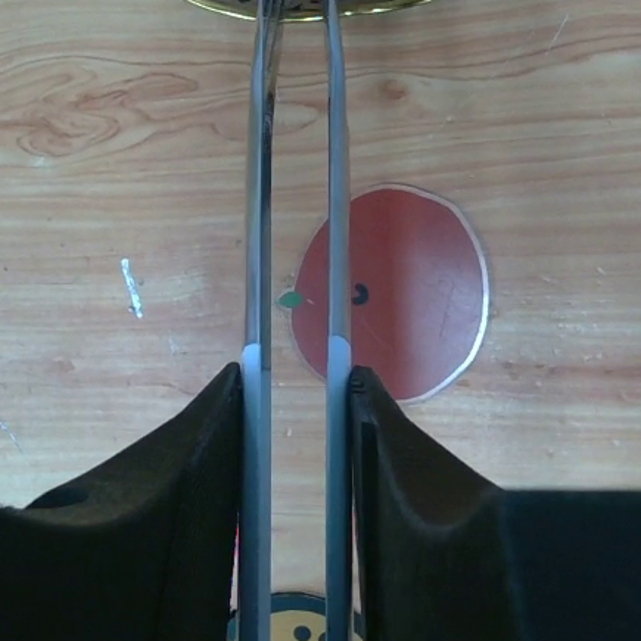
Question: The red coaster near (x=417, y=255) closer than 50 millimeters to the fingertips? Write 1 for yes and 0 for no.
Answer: 0

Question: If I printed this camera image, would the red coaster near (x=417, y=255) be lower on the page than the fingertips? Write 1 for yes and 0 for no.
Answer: 0

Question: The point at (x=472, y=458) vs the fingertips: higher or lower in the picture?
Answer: lower

